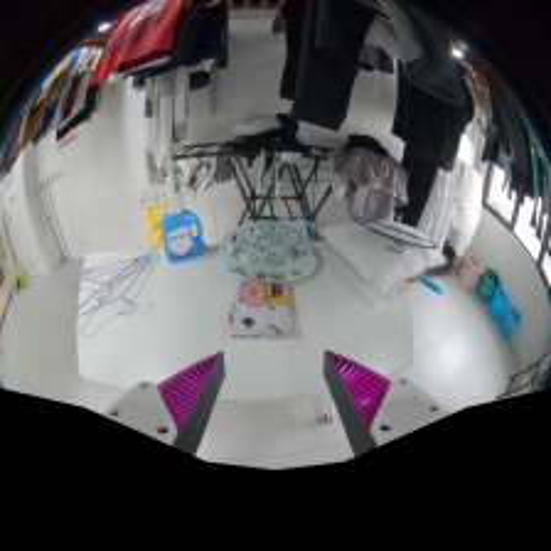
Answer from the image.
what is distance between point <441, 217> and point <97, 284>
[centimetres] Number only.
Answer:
240.7
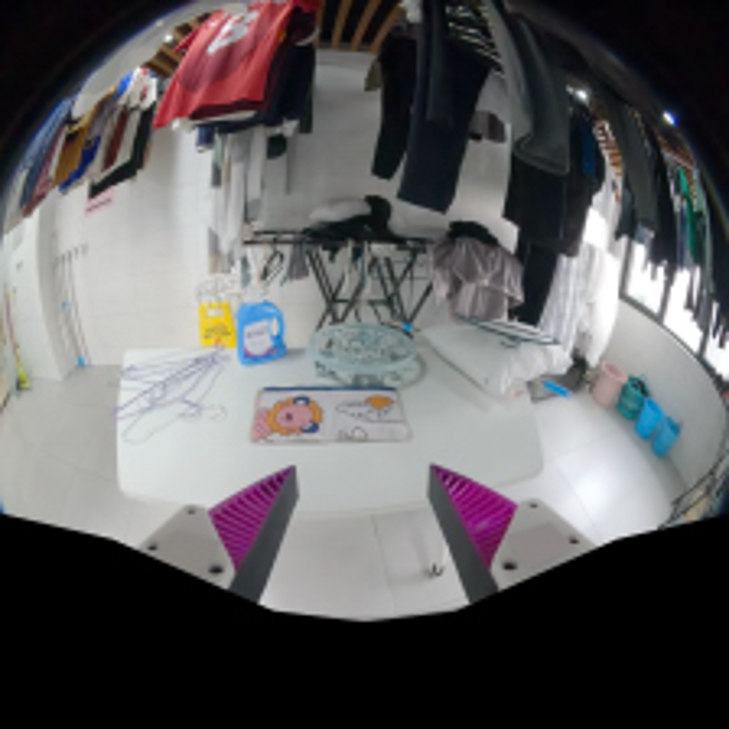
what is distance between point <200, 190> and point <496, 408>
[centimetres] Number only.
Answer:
200.4
